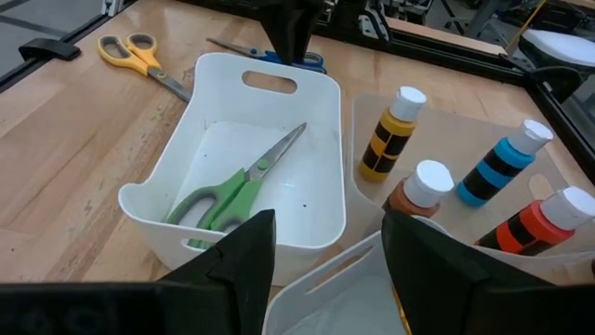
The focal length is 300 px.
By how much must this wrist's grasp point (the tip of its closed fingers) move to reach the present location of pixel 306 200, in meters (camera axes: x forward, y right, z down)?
(0.178, -0.004, 0.011)

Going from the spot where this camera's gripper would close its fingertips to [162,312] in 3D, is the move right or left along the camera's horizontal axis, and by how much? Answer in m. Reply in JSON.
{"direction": "left", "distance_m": 0.027}

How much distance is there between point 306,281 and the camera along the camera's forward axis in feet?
0.539

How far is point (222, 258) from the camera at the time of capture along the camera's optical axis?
0.068 m

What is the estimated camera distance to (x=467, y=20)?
308.0cm

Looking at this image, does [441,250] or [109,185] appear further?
[109,185]

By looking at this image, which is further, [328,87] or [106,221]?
[328,87]

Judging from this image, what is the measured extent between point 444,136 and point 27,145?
457mm

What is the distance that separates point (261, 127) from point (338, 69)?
20.7cm

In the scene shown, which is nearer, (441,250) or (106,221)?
(441,250)

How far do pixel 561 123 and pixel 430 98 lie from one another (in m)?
0.205

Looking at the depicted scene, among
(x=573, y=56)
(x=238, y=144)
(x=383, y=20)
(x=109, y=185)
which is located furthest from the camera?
(x=573, y=56)

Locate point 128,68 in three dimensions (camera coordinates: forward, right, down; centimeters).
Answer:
(38.0, -21.7, -12.8)

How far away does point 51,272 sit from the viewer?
8.26 inches

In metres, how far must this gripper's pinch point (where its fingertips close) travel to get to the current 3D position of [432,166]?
0.129

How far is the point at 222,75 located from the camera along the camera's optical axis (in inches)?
11.84

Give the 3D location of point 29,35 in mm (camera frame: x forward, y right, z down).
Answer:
(1684, -1523, -752)

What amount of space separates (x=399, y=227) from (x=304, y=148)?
24.2 cm

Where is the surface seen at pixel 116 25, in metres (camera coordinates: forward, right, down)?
(0.441, -0.270, -0.213)

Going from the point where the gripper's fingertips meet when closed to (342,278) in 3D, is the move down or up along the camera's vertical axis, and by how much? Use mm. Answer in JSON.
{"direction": "down", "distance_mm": 58}

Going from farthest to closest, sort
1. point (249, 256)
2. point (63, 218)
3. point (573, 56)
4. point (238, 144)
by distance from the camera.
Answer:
point (573, 56) → point (238, 144) → point (63, 218) → point (249, 256)

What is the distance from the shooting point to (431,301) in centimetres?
7.4

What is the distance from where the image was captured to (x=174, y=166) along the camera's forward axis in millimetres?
247

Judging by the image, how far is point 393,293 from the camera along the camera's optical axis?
243 mm

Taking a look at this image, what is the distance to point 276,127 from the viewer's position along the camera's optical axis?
13.49 inches

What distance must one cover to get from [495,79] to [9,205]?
0.708m

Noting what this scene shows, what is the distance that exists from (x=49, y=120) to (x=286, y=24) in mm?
267
